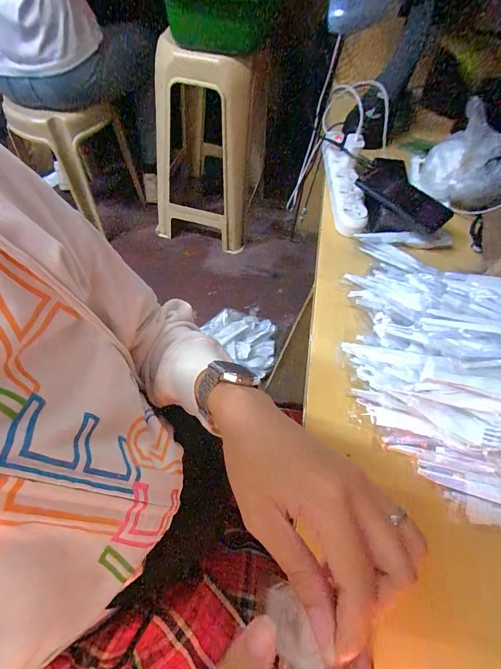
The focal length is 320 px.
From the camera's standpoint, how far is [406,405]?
408 millimetres

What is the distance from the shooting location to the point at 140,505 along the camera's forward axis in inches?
7.97

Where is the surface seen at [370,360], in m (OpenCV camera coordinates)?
(0.158, 0.040, 0.453)

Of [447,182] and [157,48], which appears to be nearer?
[447,182]

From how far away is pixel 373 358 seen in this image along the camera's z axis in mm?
453

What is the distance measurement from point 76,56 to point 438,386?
105.3 cm

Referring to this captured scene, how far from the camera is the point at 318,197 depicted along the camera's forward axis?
85.9 cm

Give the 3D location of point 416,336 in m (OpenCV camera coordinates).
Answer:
(0.211, 0.007, 0.445)

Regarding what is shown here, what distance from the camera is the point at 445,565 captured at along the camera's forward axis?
0.363 metres

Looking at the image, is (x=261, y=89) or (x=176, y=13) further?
(x=261, y=89)

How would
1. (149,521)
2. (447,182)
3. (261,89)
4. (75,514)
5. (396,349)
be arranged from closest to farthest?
(75,514) < (149,521) < (396,349) < (447,182) < (261,89)

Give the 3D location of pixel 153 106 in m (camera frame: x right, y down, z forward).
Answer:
(-0.314, -0.697, 0.988)

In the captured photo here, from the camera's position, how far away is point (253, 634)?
0.154 m

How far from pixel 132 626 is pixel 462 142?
34.51 inches

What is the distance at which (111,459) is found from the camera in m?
0.197

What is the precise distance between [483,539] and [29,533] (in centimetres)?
45.7

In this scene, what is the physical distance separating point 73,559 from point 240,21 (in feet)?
3.050

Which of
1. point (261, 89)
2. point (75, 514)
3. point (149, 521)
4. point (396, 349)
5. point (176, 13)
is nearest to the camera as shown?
point (75, 514)

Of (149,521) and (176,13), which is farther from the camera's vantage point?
(176,13)

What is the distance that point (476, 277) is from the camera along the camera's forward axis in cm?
48.6

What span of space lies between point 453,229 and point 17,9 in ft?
3.369

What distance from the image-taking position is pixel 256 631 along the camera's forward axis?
0.154m

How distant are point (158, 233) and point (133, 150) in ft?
0.972
